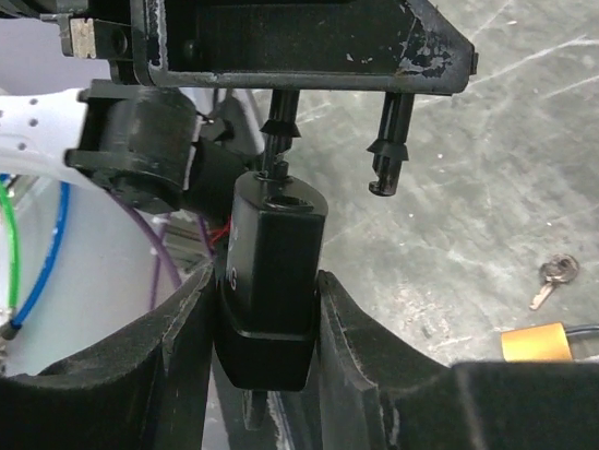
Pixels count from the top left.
Question: The point at <144, 80> is how far from the camera? A rough figure will do.
Answer: 122 mm

Question: Quick one: depth of the point at <555, 73>? A rough figure will do.
Answer: 289 mm

Question: Which one is more in the foreground, the point at <1, 98> or the point at <66, 229>?
Answer: The point at <1, 98>

Question: Ranking the point at <81, 326> and the point at <191, 284> by distance from the camera, which comes out farther?
Answer: The point at <81, 326>

Question: the camera and the point at <564, 268> less than 150 mm apart? Yes or no?
Answer: No

